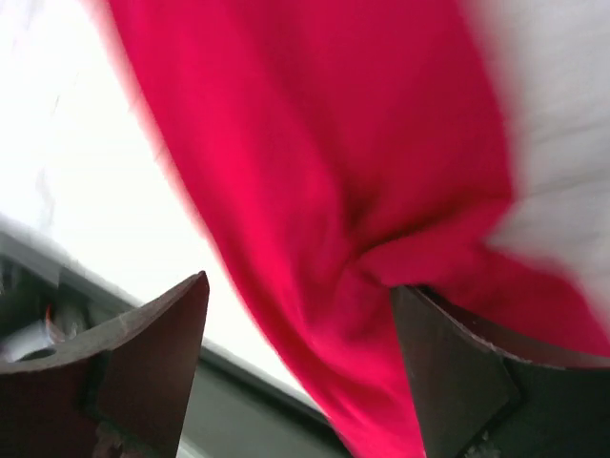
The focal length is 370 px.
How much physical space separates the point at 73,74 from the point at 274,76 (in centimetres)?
17.7

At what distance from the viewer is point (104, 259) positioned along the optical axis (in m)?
0.329

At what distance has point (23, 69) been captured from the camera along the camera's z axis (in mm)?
282

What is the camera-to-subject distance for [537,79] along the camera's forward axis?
0.112m

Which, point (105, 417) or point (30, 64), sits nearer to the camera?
point (105, 417)

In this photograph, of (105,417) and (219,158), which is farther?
(219,158)

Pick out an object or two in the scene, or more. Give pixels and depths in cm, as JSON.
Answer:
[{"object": "cloth", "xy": [324, 172], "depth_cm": 15.1}]

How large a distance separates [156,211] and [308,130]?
0.485 ft

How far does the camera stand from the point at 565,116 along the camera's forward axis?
111mm

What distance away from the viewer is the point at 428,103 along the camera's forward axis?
128 mm

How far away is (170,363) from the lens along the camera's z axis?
4.15 inches

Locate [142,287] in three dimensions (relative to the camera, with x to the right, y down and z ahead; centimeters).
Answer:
(-13.4, 4.8, 30.9)

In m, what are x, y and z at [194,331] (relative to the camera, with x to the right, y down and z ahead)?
(-0.037, 0.035, 0.129)

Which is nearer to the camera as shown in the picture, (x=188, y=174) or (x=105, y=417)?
(x=105, y=417)

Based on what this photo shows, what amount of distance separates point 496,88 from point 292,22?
77mm

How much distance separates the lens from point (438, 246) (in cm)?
13.4

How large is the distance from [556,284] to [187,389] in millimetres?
131

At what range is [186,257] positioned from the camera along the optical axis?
255 mm
